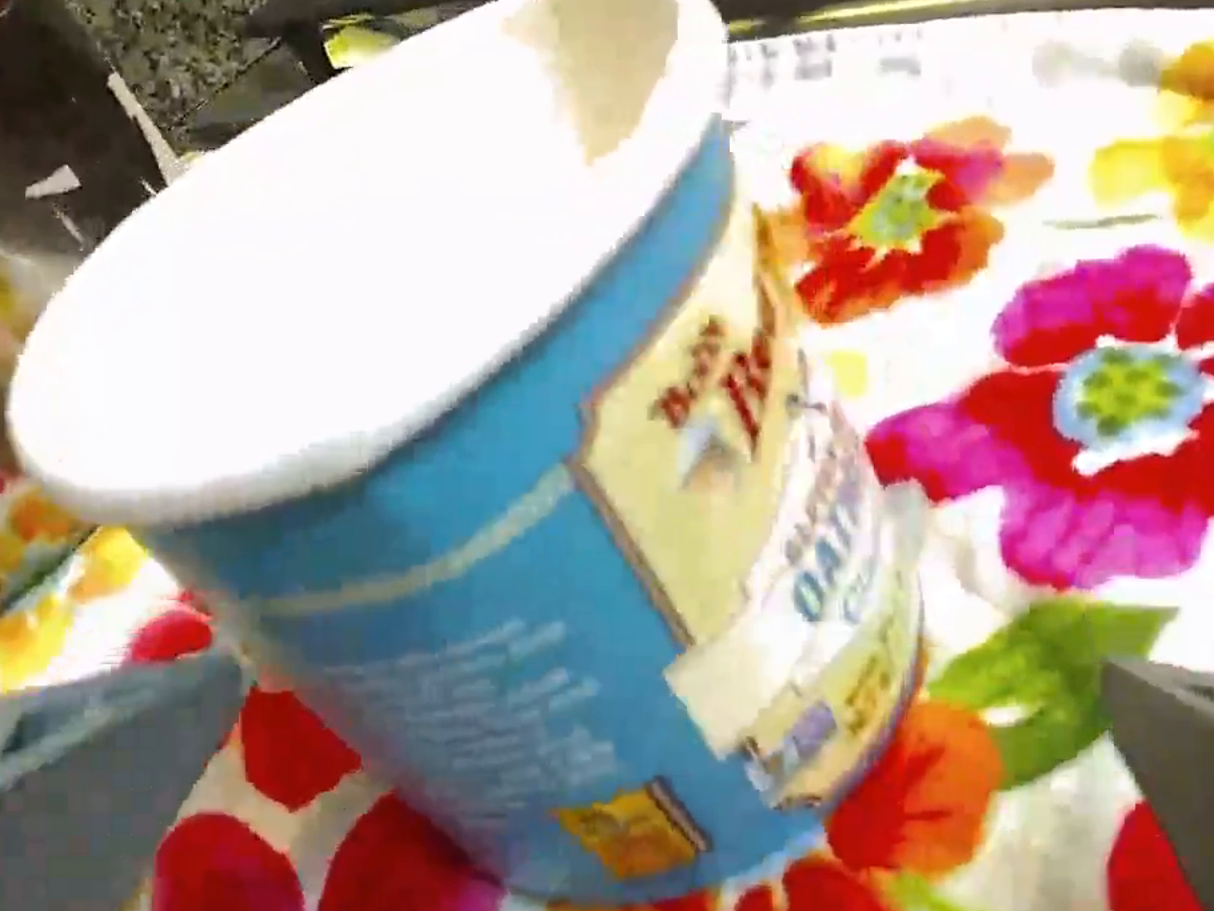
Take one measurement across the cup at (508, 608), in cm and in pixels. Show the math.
Actual size ≈ 11.0 cm
Edges: (315, 91), (618, 902)
Size in the image = √((618 - 315)² + (902 - 91)²) = 866 px
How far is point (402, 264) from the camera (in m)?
0.164
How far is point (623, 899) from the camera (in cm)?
14.7
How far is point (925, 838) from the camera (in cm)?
14.0
